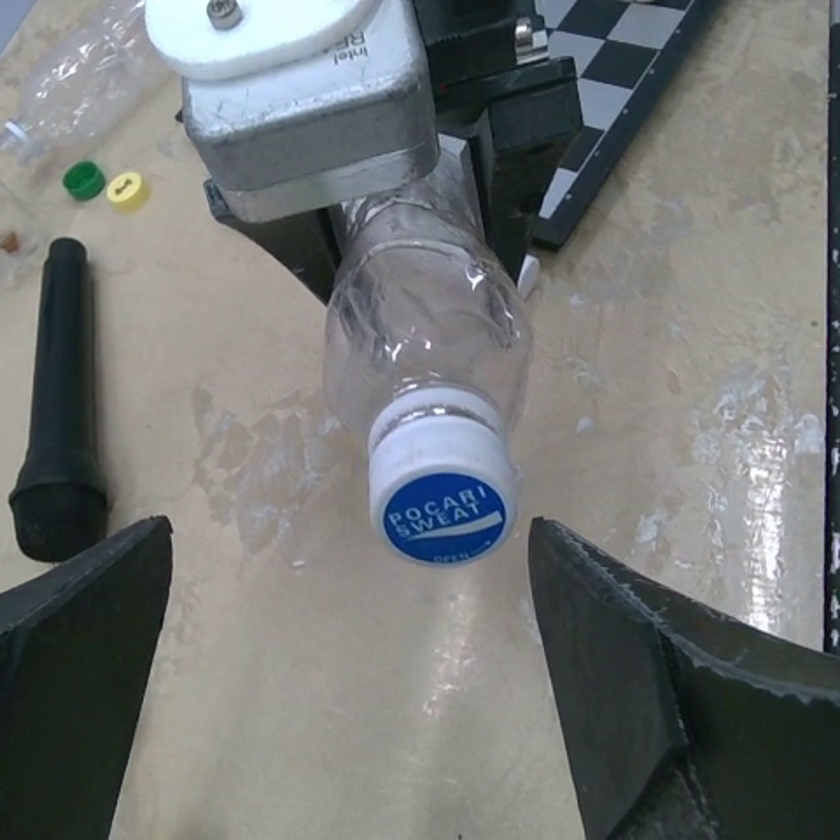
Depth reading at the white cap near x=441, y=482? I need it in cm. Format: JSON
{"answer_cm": 13.0}
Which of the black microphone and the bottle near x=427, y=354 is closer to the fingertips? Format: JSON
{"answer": "bottle"}
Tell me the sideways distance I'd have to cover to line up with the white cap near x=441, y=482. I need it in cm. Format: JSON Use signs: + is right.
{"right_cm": 1.9}
